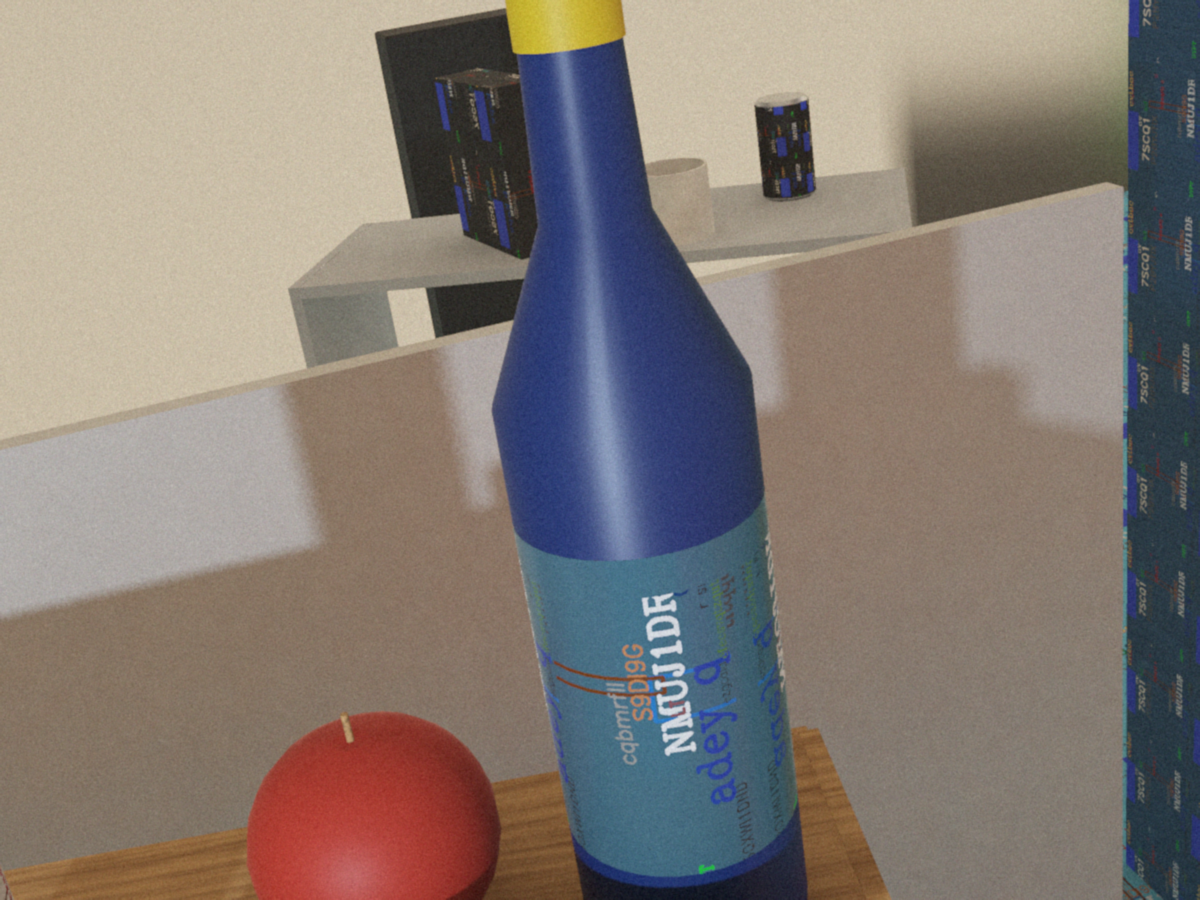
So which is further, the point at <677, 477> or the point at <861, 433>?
point at <861, 433>

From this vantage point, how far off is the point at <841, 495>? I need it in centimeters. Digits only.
105.8

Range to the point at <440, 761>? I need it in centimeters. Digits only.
45.9

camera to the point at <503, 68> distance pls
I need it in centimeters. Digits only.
256.7

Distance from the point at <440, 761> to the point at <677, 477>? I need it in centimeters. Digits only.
14.0

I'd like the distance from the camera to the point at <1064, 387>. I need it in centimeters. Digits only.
108.5

